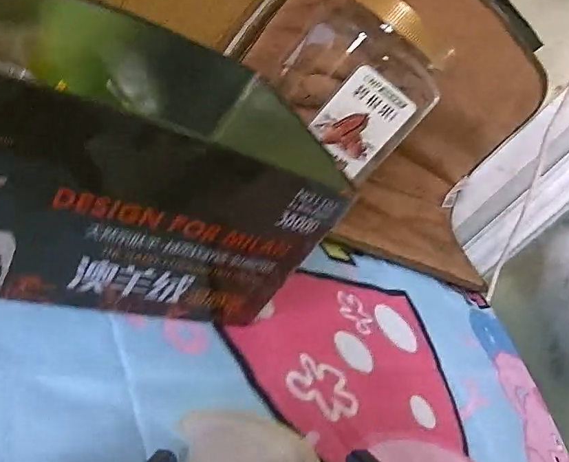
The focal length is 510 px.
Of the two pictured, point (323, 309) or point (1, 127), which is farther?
point (323, 309)

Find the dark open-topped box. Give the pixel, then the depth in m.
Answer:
[65,201], 0.142 m

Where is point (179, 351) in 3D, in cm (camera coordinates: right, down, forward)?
(-4.0, 4.6, 19.1)

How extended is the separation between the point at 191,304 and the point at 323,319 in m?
0.097

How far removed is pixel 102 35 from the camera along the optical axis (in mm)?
222

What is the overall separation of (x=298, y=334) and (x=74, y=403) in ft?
0.423

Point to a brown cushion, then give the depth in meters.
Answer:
[484,77], 0.480 meters

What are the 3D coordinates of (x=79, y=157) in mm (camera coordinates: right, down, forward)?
(-56, -22, 135)

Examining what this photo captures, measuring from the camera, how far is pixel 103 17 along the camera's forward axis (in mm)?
218

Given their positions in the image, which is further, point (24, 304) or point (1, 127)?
point (24, 304)

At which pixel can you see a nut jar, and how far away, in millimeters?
[371, 84], 315 millimeters

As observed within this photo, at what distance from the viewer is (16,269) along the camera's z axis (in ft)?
0.490

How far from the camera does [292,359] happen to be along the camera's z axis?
9.16 inches

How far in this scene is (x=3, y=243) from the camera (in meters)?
0.140

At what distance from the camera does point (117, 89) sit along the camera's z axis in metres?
0.243

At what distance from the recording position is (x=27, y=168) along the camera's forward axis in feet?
0.422

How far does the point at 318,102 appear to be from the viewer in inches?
12.62

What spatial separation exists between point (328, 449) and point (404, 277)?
0.214 metres

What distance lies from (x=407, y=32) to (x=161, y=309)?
234 mm

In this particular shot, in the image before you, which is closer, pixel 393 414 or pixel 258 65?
pixel 393 414
